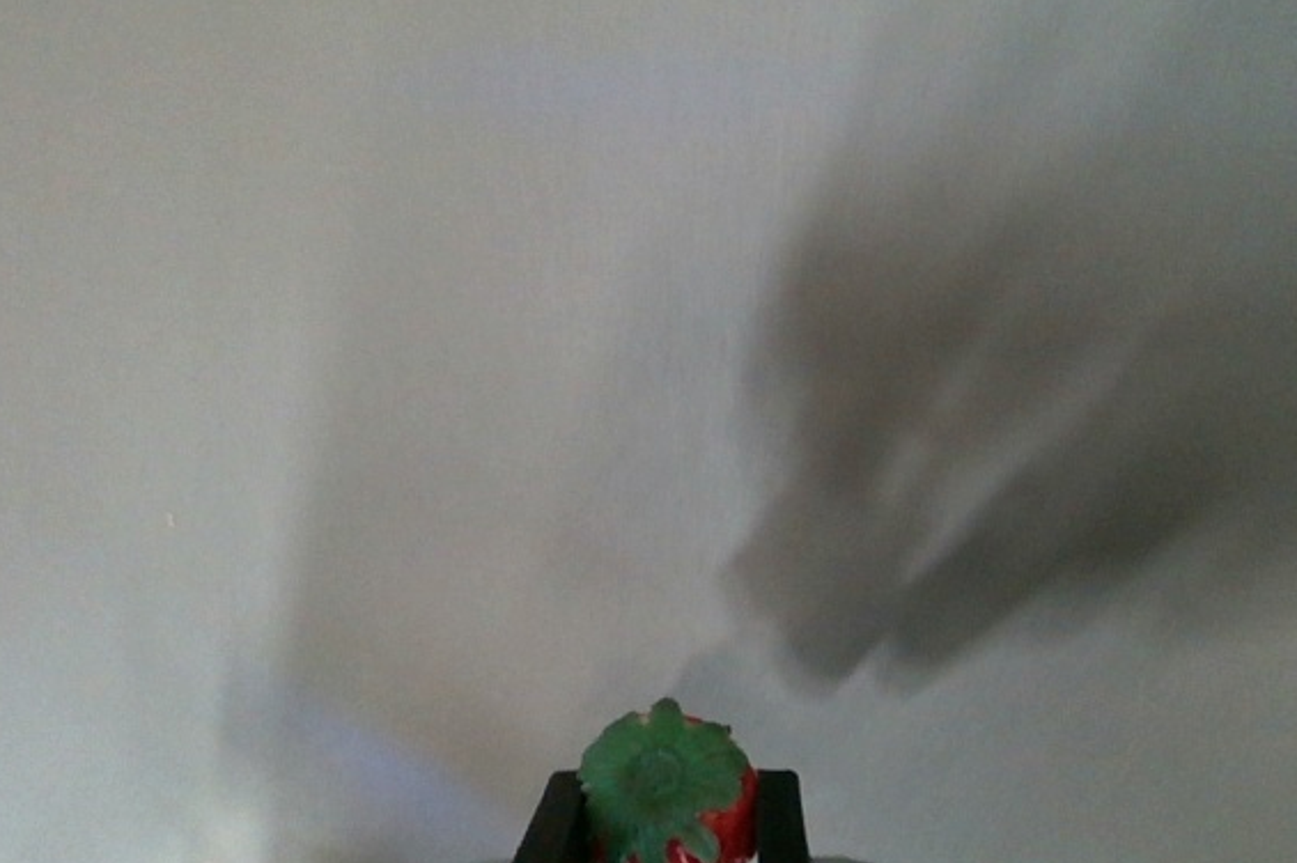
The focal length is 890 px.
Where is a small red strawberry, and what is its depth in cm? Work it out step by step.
Position in the image: (669, 783)
Opposite edges: (594, 842), (750, 764)
Span in pixels = √((750 − 594)² + (842 − 764)²) = 174 px
Physical span ≈ 2.8 cm
Distance from the camera = focal length × physical span ÷ span in pixels = 890 × 2.8 ÷ 174 = 14.3 cm
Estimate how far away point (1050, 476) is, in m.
0.15
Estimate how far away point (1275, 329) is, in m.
0.13
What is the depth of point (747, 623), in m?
0.18
